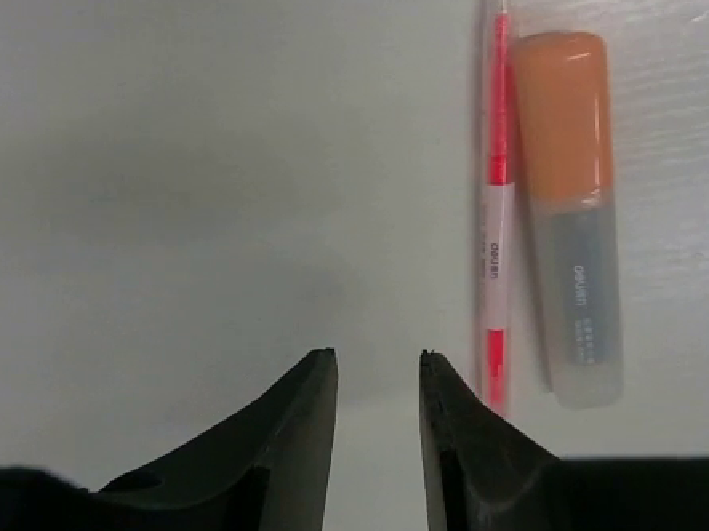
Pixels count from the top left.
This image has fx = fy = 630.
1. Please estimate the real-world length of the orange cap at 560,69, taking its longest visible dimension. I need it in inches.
I'd put the orange cap at 560,69 at 1.7 inches.
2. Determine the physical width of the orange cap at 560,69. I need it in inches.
Approximately 0.9 inches.
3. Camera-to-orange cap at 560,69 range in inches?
Roughly 6.3 inches from the viewpoint.
